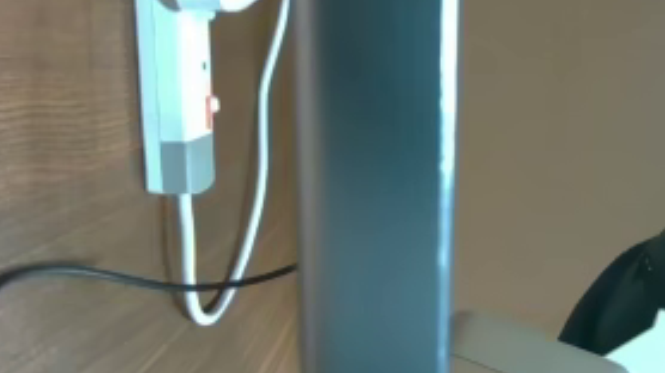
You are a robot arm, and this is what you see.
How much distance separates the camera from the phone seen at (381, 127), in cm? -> Roughly 5.1 centimeters from the viewpoint.
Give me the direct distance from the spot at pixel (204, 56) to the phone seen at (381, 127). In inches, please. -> They're about 16.0 inches apart.
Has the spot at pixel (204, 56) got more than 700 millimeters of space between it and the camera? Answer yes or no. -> No
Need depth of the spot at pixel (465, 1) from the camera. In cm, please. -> Its depth is about 78.3 centimeters.
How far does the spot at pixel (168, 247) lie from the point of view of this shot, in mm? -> About 465 millimeters from the camera.
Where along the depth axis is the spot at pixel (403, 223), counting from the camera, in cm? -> It's 5.2 centimeters away.
